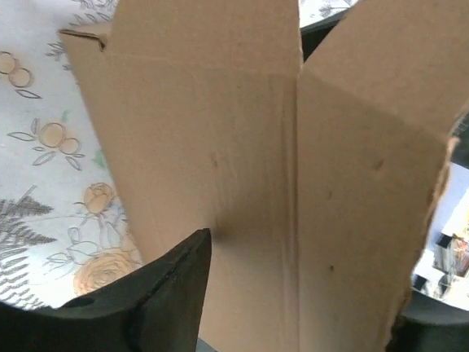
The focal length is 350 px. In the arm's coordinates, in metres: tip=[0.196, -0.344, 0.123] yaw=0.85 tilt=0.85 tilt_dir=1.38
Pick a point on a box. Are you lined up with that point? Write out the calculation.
Box: at (273, 150)
Where the gripper would land, going straight down: (143, 170)
Error right in the image ~ -0.021 m (measured parallel to the ground, though from here the point appears right of the landing spot)
Error up in the image ~ 0.053 m
Image right, in the arm's axes = (cos(yaw), sin(yaw)) = (cos(0.85), sin(0.85)) = (0.660, 0.751)
Image up, in the arm's axes = (-sin(yaw), cos(yaw)) = (-0.751, 0.660)
Move = error right * image right + error up * image up = -0.021 * (0.660, 0.751) + 0.053 * (-0.751, 0.660) = (-0.054, 0.019) m
New position = tip + move = (0.196, -0.344) + (-0.054, 0.019) = (0.142, -0.325) m
Distance to move = sqrt((-0.054)**2 + 0.019**2) = 0.057 m
Lined up (within 0.02 m)? 0.057 >= 0.02, so no
